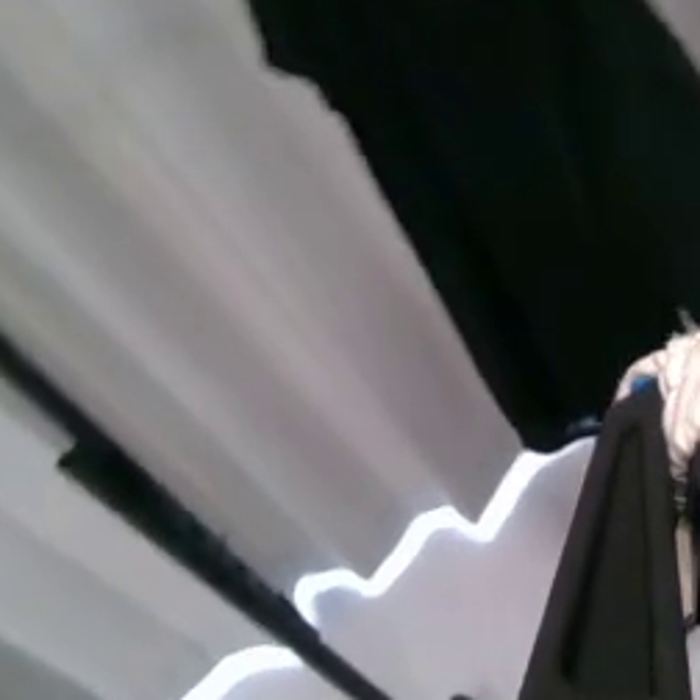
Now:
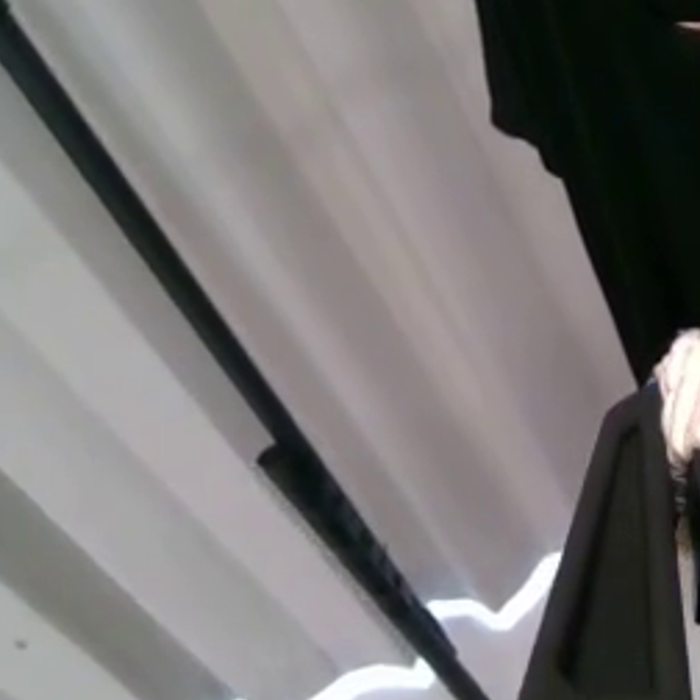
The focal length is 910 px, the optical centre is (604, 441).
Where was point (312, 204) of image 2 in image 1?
[100, 185]
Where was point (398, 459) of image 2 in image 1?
[242, 441]
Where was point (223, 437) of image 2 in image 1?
[45, 443]
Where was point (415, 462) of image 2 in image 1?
[260, 441]
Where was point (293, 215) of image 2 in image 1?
[80, 199]
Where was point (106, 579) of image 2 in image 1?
out of view
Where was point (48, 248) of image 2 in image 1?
out of view
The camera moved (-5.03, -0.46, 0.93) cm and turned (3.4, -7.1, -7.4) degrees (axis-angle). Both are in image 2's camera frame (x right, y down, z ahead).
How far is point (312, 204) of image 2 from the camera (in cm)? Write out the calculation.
Match in image 1: (100, 185)
Lens distortion: too large to triangulate
Depth ≈ 104.3 cm
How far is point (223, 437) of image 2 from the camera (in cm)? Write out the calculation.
Match in image 1: (45, 443)
Lens distortion: too large to triangulate
Depth ≈ 114.1 cm
